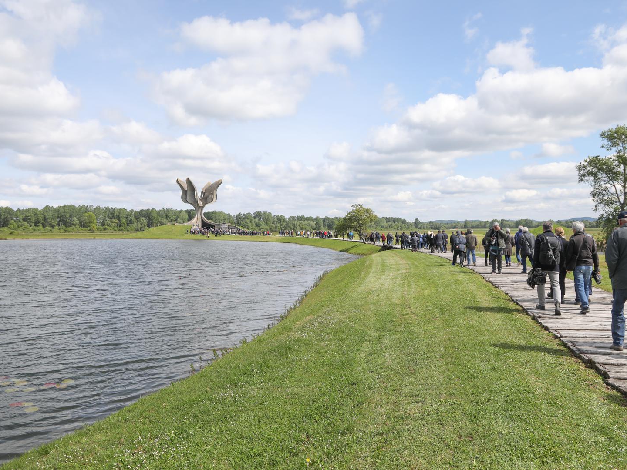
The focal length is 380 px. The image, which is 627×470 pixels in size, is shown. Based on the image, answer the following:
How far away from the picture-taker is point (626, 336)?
26.9ft

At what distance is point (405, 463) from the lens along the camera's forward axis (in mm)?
4944

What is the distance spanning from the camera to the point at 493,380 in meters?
6.67

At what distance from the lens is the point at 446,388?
6.60 m

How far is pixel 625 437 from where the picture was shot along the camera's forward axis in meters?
4.86

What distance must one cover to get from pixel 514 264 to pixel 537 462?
22059mm

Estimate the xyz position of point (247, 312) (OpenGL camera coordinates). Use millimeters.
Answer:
(-3270, -3849, -18780)

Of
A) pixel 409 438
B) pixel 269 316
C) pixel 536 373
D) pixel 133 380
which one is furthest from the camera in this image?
pixel 269 316

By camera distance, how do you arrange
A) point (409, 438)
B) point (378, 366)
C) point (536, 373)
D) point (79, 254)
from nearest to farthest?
point (409, 438) < point (536, 373) < point (378, 366) < point (79, 254)

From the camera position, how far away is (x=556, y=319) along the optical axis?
388 inches

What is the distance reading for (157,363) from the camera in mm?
11992

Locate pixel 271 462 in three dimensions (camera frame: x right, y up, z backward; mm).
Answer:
(-596, -3281, -5469)

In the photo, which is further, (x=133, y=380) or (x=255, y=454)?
(x=133, y=380)

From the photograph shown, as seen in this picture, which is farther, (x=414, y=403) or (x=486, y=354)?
(x=486, y=354)

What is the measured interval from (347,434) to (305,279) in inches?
975

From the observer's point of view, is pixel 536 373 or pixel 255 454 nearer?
pixel 255 454

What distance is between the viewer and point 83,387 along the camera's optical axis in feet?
34.0

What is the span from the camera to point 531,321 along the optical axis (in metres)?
9.91

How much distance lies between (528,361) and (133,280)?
2907cm

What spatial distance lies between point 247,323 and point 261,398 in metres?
9.45

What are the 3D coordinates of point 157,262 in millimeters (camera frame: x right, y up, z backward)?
(-18465, -3319, -45254)

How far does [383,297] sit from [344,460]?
9.94 metres

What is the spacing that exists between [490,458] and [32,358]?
46.0ft
